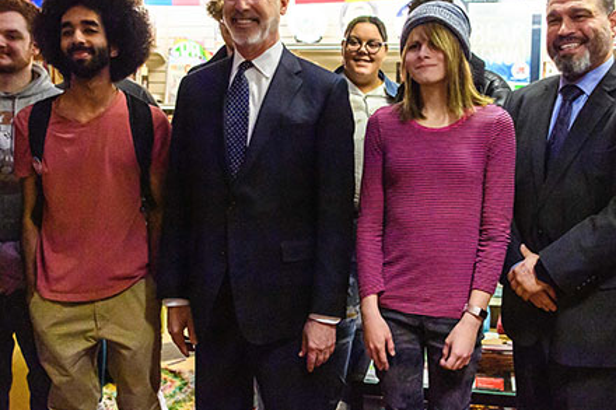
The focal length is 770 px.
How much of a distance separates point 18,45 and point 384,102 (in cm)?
123

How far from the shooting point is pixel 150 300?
2.14 metres

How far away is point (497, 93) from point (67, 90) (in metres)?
1.46

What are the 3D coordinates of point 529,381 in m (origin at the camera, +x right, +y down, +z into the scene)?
(0.59, 0.47, 2.09)

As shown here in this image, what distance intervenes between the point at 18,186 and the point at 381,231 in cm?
113

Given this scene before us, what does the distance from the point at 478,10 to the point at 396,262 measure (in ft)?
13.5

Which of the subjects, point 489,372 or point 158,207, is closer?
point 158,207

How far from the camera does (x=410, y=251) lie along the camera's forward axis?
2.01 m

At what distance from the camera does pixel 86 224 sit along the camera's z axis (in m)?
2.05

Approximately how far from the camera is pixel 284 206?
1929mm

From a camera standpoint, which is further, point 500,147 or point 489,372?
point 489,372

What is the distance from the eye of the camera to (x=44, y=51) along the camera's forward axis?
2.12m

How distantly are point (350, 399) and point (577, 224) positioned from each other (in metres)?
1.22

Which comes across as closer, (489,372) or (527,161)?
(527,161)

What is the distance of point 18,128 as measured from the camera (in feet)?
6.87

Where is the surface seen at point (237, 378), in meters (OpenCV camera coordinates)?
(-0.19, 0.47, 2.07)

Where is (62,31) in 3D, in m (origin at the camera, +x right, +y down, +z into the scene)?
(-0.67, -0.47, 2.06)

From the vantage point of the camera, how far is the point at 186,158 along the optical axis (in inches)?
79.3

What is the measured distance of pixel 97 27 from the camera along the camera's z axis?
6.70 feet

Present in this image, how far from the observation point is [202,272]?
1982mm

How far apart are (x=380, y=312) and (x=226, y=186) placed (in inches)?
20.7
